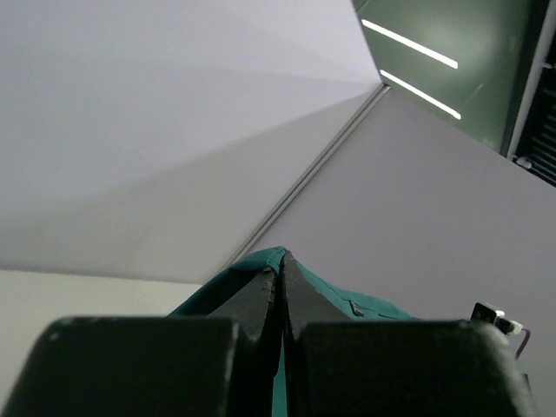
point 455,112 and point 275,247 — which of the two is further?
point 455,112

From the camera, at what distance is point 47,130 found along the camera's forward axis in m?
0.57

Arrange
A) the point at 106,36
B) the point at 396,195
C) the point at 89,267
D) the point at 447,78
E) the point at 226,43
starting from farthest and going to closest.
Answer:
the point at 447,78 > the point at 396,195 > the point at 89,267 > the point at 226,43 > the point at 106,36

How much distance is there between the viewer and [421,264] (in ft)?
3.18

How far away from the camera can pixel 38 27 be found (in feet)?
1.57

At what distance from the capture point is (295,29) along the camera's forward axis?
746 millimetres

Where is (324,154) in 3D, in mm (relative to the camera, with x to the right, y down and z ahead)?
(148, -189, 1144)

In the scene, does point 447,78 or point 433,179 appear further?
point 447,78

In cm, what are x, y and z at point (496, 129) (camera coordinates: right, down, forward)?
(166.9, -62.2, 259.4)

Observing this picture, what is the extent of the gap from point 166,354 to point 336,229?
1092 millimetres

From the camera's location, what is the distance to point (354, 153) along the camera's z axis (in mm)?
1120

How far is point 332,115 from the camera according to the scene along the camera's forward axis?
1042 mm

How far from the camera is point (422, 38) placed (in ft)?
4.74

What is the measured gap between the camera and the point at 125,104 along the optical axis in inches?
24.75

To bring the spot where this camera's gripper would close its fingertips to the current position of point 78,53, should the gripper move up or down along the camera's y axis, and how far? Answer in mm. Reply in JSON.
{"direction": "up", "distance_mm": 264}

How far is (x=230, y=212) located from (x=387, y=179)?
496mm

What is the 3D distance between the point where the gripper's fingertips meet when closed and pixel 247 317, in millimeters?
75

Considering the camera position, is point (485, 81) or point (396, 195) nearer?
point (396, 195)

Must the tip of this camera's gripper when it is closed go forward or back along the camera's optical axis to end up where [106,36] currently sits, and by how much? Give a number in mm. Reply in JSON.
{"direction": "forward", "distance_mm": 386}

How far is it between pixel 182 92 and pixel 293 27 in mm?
282

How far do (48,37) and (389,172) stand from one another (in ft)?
2.93

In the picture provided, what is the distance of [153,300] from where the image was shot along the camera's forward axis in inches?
37.67

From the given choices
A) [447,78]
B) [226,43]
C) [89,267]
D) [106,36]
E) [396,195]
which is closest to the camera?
[106,36]

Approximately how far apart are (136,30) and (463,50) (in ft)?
5.45

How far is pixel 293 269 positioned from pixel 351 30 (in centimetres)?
89.1

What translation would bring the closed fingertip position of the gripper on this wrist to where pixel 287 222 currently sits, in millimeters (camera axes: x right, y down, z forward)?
(29, 25, 1044)

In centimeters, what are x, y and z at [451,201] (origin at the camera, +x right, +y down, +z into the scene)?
(48.7, -2.7, 96.3)
